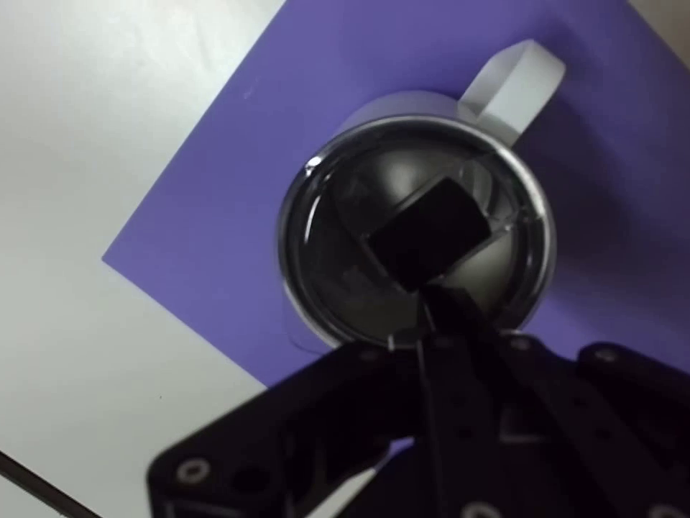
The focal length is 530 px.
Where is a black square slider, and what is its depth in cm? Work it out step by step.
Location: (430, 233)
Edge pixels: (387, 270), (475, 201)
Span in pixels = sqrt((475 - 387)^2 + (270 - 201)^2) = 112 px
Physical span: about 3.6 cm
Distance from the camera = focal length * physical span / span in pixels = 530 * 3.6 / 112 = 17.0 cm
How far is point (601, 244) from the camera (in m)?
0.26
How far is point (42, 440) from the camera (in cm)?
35.1
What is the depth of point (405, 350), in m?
0.13
